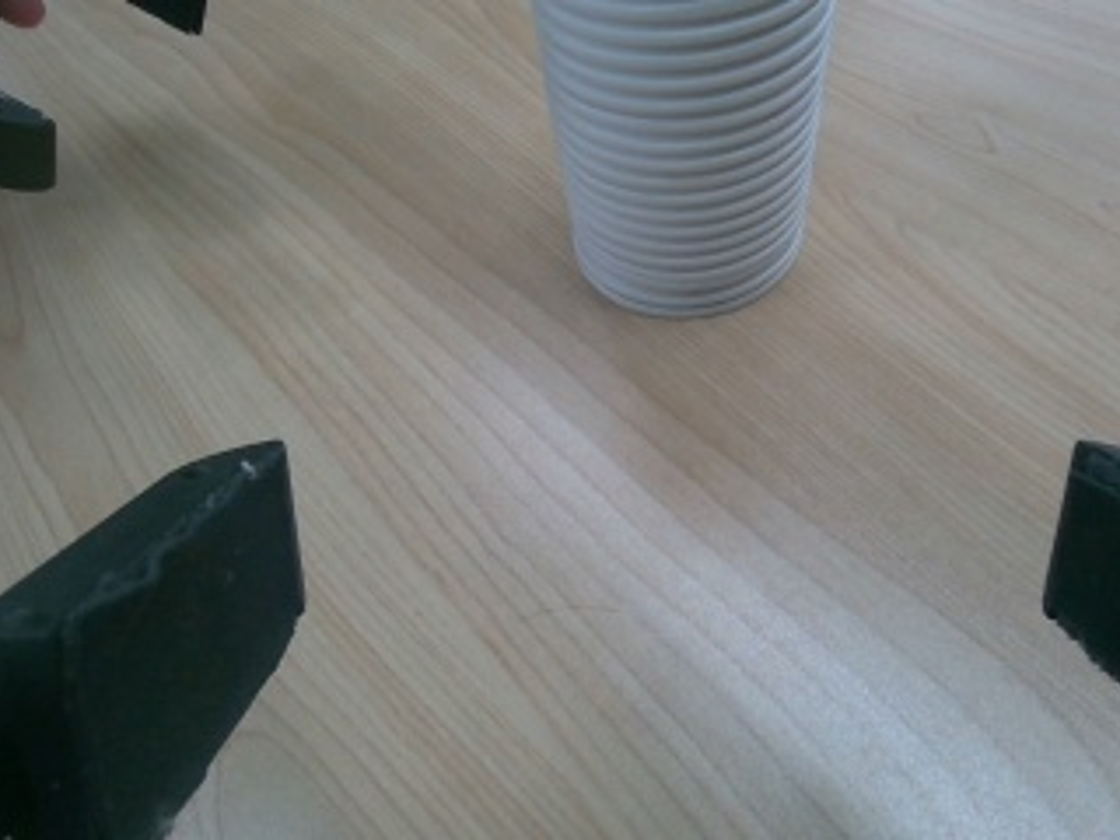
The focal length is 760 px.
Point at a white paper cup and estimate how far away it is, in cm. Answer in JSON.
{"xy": [680, 78], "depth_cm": 16.6}
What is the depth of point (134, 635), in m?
0.060
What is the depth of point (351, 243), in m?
0.265
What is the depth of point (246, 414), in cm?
22.6
